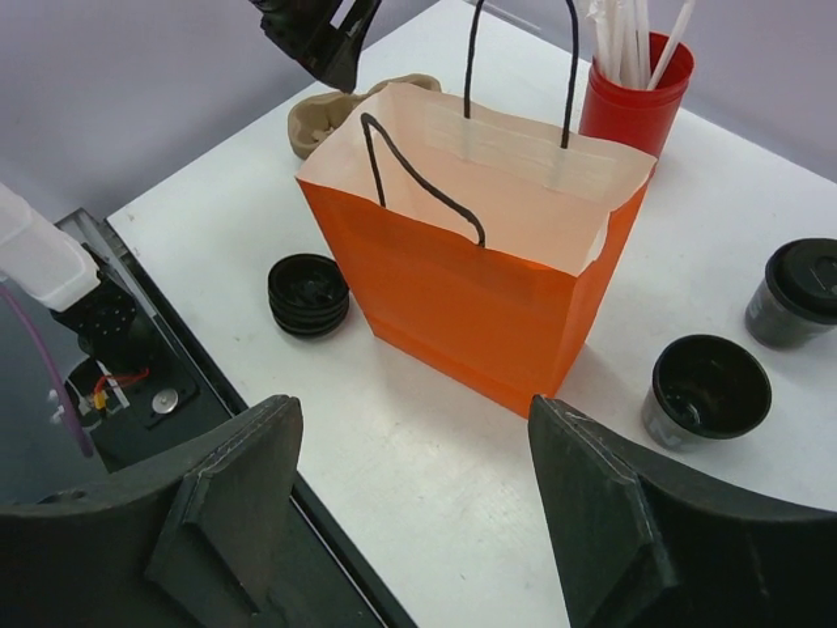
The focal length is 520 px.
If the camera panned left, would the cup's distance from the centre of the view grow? yes
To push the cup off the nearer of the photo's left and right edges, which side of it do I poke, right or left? left
